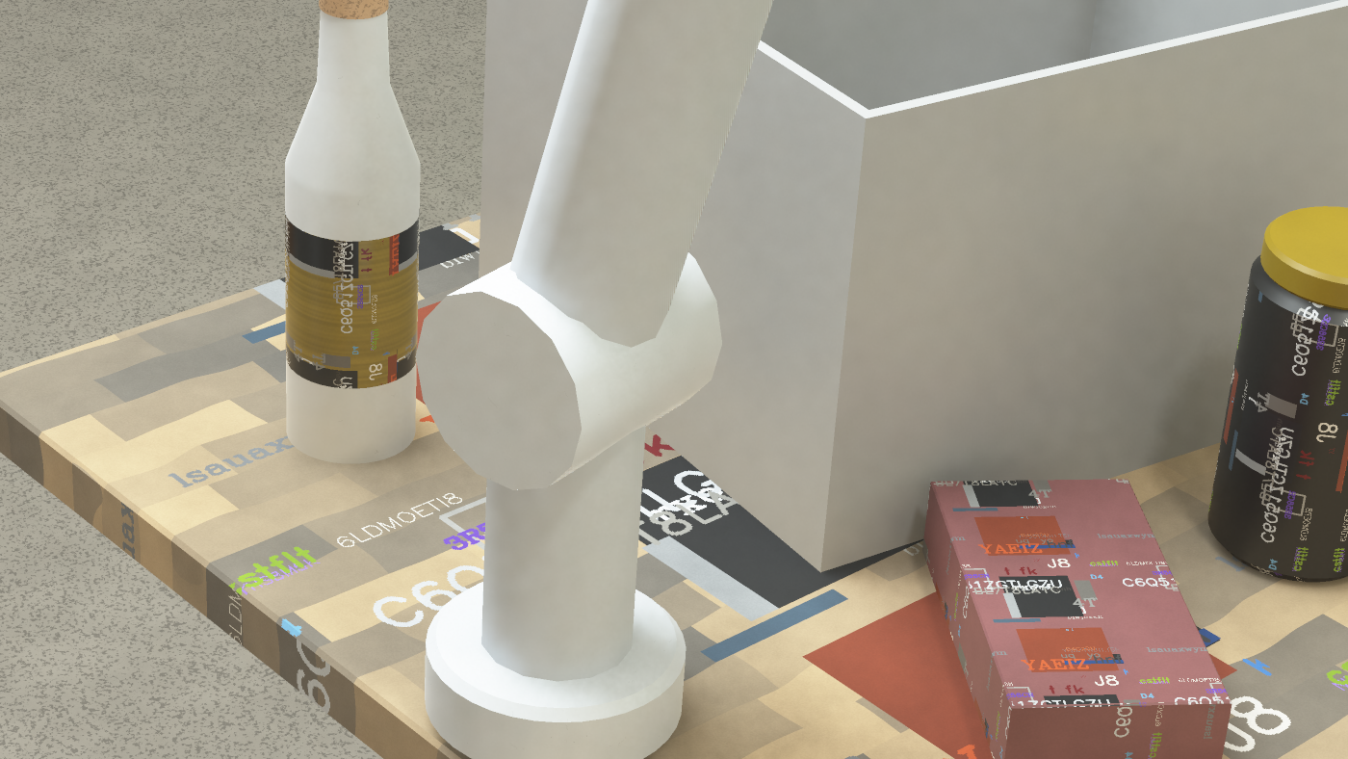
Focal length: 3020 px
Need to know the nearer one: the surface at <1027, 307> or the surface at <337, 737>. surface at <1027, 307>
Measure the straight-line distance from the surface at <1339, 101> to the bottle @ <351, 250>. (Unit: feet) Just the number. 1.5
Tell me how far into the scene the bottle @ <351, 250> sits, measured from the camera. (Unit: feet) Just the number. 4.4
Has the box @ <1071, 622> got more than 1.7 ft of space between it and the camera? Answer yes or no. yes
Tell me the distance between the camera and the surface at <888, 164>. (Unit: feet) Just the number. 4.1
